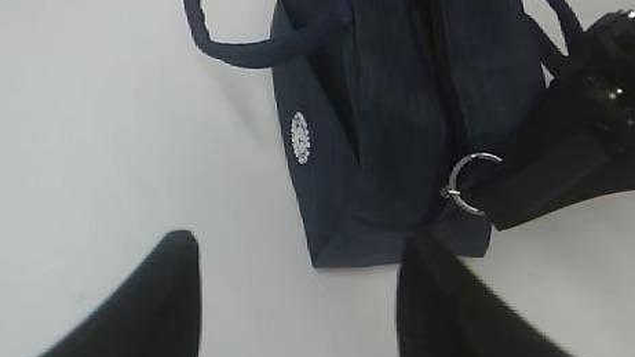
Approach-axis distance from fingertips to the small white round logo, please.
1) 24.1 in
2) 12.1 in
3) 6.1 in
2
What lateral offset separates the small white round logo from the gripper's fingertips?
right 0.2 in
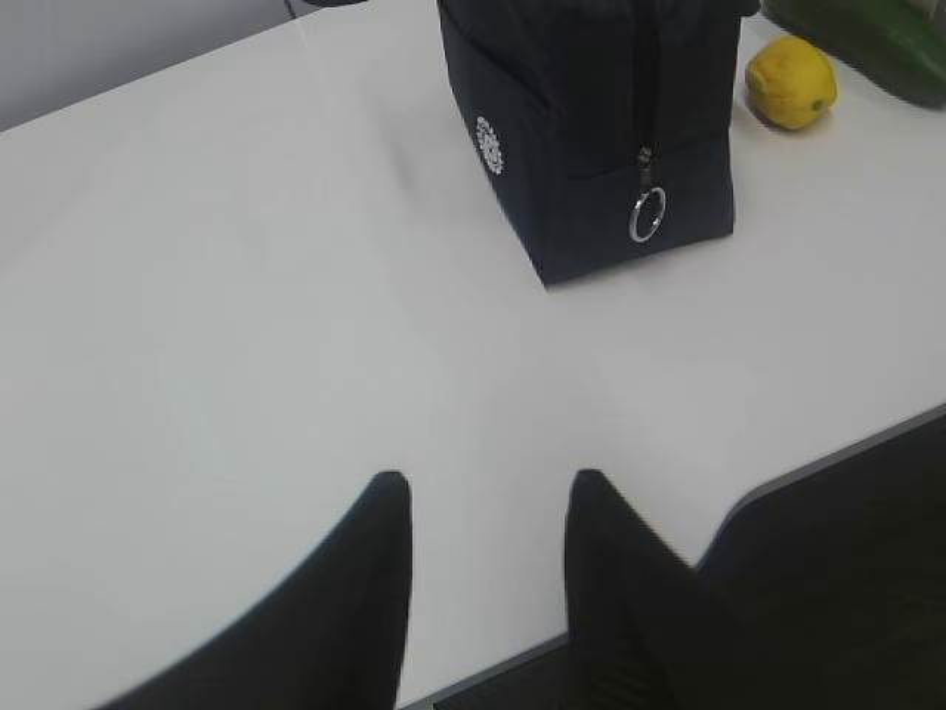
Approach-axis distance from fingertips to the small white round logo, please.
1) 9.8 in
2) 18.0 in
1
